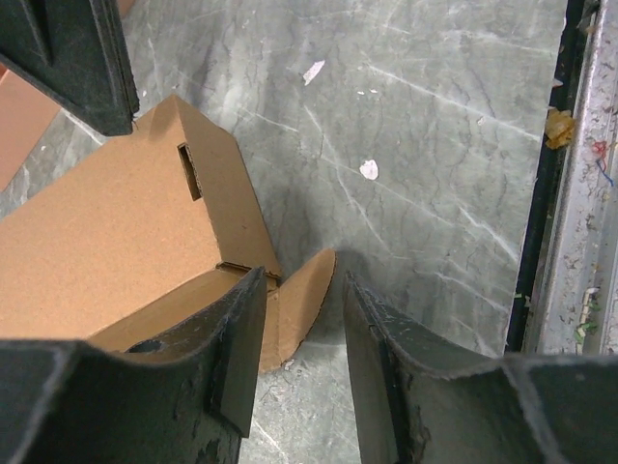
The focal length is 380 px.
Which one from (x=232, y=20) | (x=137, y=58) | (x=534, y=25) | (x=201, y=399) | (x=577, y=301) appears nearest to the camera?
(x=201, y=399)

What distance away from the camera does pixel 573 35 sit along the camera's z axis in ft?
0.547

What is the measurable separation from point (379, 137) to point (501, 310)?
98mm

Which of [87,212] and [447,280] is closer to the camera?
[447,280]

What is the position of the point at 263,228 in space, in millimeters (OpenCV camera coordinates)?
(-23, -3, 198)

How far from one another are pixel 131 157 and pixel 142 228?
0.039m

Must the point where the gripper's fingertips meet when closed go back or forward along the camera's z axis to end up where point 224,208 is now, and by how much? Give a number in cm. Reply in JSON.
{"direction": "forward", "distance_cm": 2.0}

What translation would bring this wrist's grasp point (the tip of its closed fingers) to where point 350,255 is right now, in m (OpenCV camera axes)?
(0.019, -0.009, 0.033)

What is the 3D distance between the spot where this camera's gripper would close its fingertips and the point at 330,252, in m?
0.035

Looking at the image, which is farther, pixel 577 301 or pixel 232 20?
pixel 232 20

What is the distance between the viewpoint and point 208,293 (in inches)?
6.42

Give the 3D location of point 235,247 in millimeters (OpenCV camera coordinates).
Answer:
(-31, 6, 160)

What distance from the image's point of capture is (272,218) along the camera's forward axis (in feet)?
0.666

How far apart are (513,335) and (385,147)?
10.1cm

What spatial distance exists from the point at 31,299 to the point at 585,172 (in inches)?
10.14

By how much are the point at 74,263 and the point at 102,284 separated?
24mm

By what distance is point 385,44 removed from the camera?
0.655 feet

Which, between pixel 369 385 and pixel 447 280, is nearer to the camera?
pixel 369 385

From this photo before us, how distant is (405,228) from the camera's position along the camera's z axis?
0.572 feet

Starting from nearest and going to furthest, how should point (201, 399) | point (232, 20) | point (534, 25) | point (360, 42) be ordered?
1. point (201, 399)
2. point (534, 25)
3. point (360, 42)
4. point (232, 20)

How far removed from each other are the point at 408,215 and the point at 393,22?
0.107 meters

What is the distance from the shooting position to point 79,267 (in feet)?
0.578

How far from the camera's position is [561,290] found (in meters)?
0.145

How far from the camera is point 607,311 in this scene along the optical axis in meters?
0.138

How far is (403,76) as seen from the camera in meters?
0.192

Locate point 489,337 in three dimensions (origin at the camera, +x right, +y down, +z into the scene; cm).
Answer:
(7.3, 4.2, 15.2)

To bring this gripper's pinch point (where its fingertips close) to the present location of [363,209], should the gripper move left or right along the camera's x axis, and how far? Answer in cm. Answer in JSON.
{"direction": "right", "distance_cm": 2.6}
